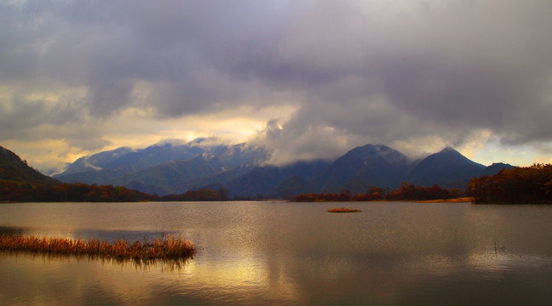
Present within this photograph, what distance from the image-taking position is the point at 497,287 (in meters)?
26.3

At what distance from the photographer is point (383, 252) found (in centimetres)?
4247

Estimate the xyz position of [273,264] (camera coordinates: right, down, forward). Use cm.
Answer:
(-31, 1182, 3588)

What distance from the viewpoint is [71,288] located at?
2809 cm

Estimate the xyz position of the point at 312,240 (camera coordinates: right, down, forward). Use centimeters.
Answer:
(566, 1379, 5316)

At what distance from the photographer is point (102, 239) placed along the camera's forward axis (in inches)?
2224

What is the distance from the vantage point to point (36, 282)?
30.2m

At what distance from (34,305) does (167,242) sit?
1901 centimetres

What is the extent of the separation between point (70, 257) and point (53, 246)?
16.8 ft

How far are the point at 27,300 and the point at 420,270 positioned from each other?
3264 cm

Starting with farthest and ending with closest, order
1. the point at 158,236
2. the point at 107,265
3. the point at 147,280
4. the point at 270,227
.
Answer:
the point at 270,227, the point at 158,236, the point at 107,265, the point at 147,280

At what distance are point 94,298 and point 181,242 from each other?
1686 centimetres

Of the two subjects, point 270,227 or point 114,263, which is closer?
point 114,263

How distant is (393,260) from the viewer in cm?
3706

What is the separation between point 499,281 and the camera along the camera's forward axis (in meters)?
27.9

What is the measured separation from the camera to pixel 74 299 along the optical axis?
990 inches

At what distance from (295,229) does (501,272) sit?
4524 cm

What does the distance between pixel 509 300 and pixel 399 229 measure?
1773 inches

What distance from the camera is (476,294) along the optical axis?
24.8 metres

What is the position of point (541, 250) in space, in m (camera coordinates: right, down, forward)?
(31.40, 11.54, 40.22)

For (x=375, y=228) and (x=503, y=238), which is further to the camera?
(x=375, y=228)

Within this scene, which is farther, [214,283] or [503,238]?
[503,238]

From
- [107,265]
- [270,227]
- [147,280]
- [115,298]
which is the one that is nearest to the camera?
[115,298]
